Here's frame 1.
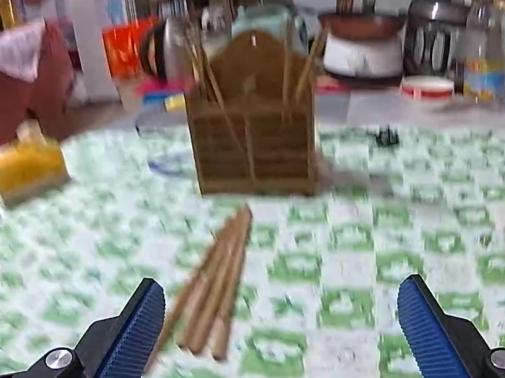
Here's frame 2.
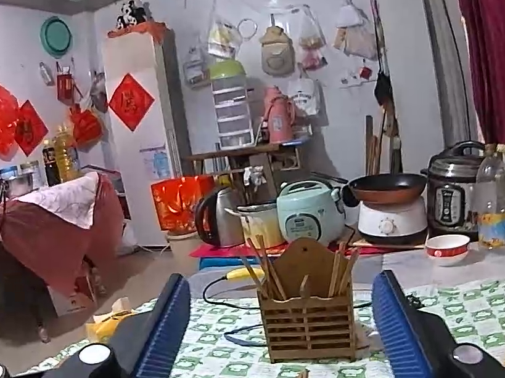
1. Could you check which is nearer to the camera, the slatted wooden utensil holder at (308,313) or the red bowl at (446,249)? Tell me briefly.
The slatted wooden utensil holder, by the look of it.
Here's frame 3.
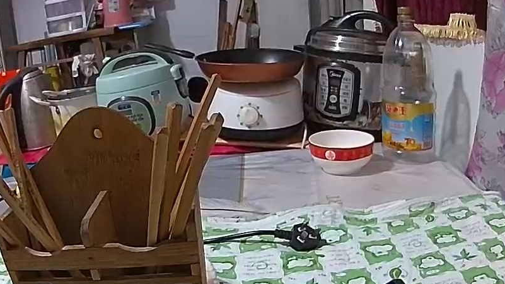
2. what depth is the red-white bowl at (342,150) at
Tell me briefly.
Close to 0.631 m.
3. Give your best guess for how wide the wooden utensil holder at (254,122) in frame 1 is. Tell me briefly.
That'd be about 0.146 m.
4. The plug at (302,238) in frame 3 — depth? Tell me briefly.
The depth is 0.434 m.
